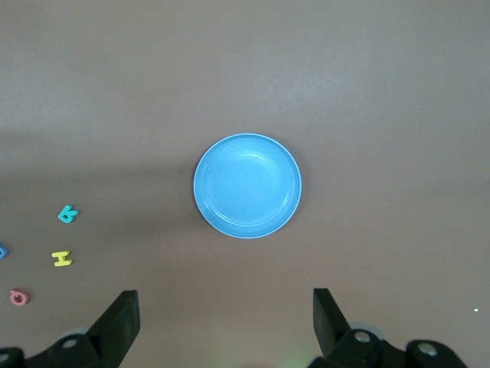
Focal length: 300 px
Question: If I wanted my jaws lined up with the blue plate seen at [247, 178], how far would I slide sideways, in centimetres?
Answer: right by 1.6 cm

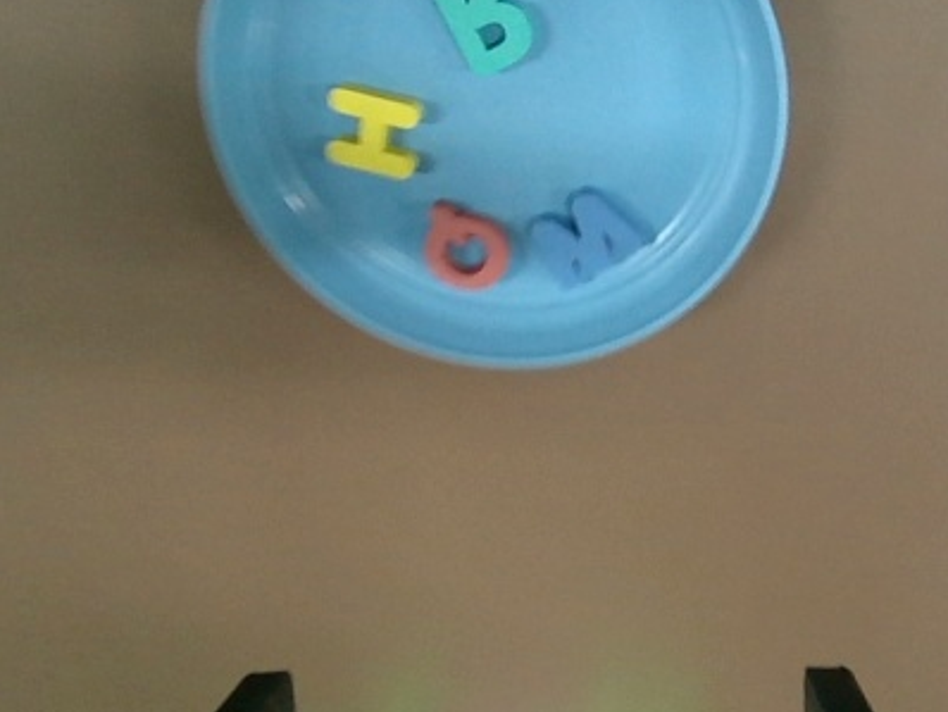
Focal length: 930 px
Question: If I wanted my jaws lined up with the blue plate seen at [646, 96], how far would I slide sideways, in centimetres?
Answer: right by 2.4 cm

